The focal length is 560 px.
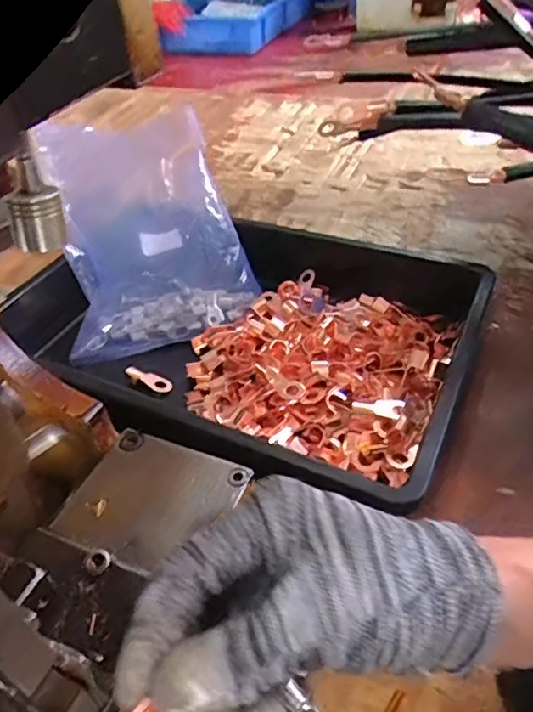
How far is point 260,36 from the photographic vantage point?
4.583 feet

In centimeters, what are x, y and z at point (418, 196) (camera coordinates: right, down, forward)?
(18.9, -19.8, 69.3)

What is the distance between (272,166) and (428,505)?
580 millimetres

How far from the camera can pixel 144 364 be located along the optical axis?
492 mm

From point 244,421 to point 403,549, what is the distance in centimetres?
22.5

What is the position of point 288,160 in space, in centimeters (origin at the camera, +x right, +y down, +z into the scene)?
(3.3, -28.9, 82.4)

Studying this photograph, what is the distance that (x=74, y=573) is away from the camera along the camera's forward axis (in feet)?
0.846

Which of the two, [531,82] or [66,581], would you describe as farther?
[531,82]

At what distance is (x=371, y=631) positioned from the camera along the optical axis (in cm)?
17.4

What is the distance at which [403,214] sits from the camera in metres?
0.675

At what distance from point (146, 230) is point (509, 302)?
13.92 inches

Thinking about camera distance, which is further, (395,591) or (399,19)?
(399,19)

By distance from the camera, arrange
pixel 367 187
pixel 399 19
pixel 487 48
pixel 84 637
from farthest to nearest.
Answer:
pixel 399 19 > pixel 367 187 > pixel 487 48 > pixel 84 637

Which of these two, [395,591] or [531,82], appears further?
[531,82]

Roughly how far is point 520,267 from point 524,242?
0.048m

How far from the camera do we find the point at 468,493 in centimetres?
38.2

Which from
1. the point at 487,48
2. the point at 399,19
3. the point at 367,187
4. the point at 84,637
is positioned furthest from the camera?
the point at 399,19

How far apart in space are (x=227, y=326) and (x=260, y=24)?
1193 millimetres

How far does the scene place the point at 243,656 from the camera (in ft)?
0.548

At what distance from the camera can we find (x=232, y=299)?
1.733 ft

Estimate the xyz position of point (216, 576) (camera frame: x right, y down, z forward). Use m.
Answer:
(-0.017, 0.074, 0.188)

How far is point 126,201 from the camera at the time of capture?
0.587m
